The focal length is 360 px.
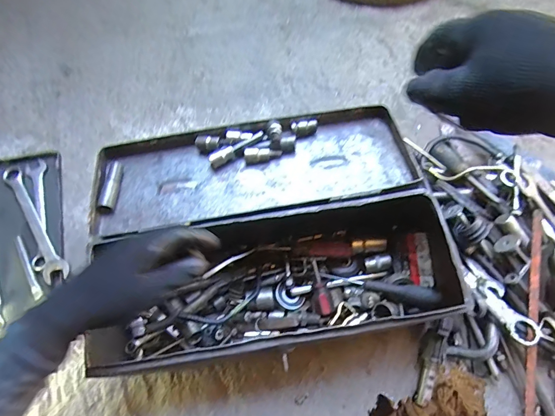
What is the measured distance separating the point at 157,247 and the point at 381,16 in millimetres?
703

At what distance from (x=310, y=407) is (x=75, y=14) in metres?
0.913

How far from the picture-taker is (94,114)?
2.303 ft

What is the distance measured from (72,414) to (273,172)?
1.475 ft

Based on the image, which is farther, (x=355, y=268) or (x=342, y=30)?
(x=342, y=30)

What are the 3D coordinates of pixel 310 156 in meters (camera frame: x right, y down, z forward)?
(0.050, -0.078, 0.545)

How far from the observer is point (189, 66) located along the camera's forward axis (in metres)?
0.733

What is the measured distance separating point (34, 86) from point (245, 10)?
458 mm

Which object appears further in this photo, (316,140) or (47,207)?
(47,207)

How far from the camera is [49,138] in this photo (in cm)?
69.5

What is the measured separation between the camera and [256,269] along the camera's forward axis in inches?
21.87

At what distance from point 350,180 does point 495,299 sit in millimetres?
257

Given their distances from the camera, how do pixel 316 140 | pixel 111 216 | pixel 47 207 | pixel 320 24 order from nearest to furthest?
1. pixel 111 216
2. pixel 316 140
3. pixel 47 207
4. pixel 320 24

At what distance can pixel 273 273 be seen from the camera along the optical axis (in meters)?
0.553

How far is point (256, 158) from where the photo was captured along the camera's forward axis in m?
0.527

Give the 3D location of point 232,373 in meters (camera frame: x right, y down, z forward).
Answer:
(-0.066, 0.240, 0.526)

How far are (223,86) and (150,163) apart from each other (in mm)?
250

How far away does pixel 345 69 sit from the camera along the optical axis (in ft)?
2.393

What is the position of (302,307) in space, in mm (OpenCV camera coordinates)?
(37, 146, 532)

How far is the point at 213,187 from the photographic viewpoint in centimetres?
51.9

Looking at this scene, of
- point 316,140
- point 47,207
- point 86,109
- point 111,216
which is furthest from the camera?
point 86,109

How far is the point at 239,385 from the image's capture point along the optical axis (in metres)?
0.521
